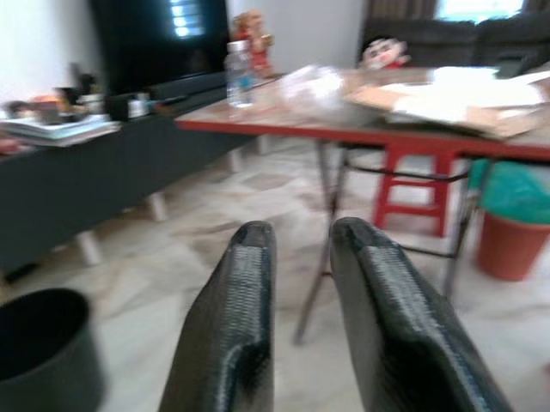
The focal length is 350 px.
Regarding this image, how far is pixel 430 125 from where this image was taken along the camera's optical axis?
57.7cm

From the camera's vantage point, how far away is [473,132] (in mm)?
535

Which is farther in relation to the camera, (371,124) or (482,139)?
(371,124)

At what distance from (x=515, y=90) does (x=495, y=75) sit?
0.357 metres

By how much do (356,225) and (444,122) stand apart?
0.548 meters

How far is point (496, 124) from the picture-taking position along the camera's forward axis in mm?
542

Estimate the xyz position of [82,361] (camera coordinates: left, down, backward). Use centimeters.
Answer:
(48.2, 39.6, -86.2)

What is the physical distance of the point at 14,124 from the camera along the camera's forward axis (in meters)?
1.184

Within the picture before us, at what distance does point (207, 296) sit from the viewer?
66mm

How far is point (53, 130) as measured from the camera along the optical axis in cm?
112.5

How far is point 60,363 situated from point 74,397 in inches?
4.54

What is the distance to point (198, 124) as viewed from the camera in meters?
0.724

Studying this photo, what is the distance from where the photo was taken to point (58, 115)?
1186 mm

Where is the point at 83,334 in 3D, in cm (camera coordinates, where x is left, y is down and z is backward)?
(47.5, 32.4, -85.2)

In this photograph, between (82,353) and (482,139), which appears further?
(82,353)

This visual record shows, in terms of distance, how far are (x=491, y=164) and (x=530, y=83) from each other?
0.636ft

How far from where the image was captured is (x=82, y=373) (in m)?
0.868

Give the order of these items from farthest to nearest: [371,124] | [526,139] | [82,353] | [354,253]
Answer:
1. [82,353]
2. [371,124]
3. [526,139]
4. [354,253]

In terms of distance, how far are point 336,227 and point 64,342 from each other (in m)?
1.160

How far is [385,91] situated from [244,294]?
719 mm

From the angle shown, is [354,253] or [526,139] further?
[526,139]

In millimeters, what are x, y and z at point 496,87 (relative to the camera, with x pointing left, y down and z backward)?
(-453, -237, -719)

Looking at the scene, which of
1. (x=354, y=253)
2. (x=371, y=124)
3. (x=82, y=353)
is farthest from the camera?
(x=82, y=353)
